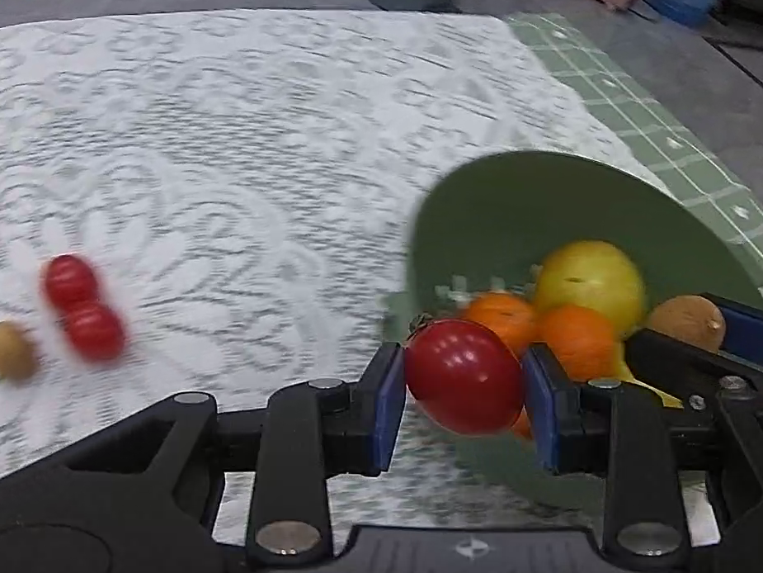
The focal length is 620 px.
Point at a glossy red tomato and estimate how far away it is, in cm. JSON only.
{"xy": [464, 385], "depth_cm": 13.7}
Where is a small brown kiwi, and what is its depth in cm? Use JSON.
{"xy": [8, 351], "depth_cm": 20.9}
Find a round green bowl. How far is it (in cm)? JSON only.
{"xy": [551, 198], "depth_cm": 34.3}
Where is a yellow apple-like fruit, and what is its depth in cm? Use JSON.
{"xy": [592, 285], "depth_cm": 30.7}
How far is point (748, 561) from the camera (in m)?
0.052
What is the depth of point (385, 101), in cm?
47.3
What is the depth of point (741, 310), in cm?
20.2
